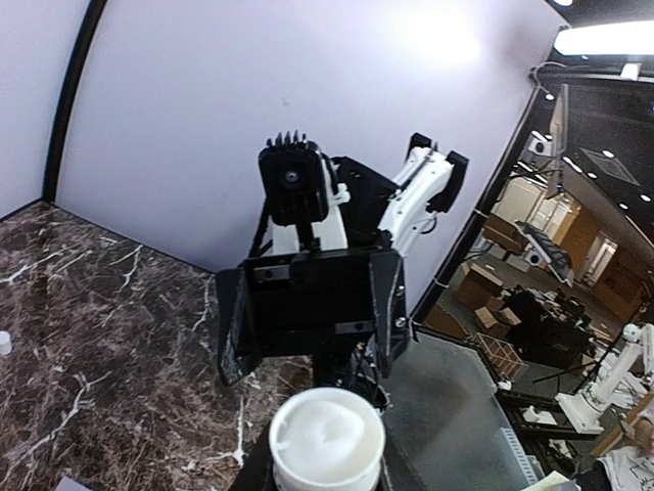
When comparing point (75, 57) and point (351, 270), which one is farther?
point (75, 57)

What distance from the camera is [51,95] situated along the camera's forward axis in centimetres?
57.9

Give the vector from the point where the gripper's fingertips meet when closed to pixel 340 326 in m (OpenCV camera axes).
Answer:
(0.013, 0.000, 0.142)

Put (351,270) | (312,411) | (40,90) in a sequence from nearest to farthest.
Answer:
(312,411), (351,270), (40,90)

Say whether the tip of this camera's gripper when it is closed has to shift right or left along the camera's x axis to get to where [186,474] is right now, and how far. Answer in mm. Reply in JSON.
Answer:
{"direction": "left", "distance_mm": 157}

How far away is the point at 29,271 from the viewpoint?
0.465 meters

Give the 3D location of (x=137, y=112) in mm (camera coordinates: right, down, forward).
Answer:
(-400, -298, 666)

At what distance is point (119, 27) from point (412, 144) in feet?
2.220

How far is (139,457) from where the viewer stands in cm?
7.1

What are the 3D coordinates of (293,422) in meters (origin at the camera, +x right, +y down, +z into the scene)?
(-0.005, 0.033, 0.061)

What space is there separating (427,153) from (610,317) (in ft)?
17.225

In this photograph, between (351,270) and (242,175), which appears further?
(242,175)

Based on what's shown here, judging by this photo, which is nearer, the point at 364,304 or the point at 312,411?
the point at 312,411

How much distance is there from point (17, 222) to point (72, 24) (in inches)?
17.41

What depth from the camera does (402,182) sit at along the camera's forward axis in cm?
44.4

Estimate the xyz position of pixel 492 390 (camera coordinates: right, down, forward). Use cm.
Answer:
(44.9, 37.0, 78.1)

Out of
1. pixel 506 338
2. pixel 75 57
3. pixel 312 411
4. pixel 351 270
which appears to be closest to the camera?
pixel 312 411

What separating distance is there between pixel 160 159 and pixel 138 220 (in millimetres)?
164

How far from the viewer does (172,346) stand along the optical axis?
508 mm

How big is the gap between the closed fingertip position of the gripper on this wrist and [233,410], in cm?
42.1

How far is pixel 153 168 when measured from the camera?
2.365 ft

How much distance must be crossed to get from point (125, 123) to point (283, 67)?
376mm

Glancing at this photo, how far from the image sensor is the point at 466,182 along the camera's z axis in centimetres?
75.8

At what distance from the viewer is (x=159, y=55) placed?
62.1 centimetres

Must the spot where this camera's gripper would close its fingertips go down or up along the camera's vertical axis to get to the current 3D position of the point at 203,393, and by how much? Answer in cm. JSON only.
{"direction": "down", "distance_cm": 15.6}

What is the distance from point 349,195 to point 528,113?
656 mm

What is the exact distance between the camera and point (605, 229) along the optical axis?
408.3cm
